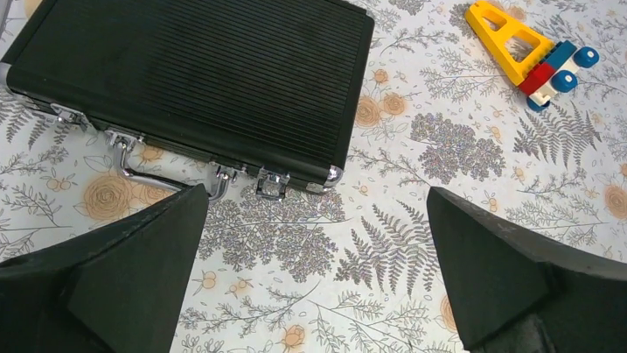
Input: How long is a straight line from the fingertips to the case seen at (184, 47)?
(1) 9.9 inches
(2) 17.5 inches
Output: (1) 9.9 inches
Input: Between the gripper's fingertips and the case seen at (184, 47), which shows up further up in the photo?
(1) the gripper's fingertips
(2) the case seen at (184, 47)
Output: (2) the case seen at (184, 47)
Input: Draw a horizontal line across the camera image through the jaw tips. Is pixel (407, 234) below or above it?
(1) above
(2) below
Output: (2) below
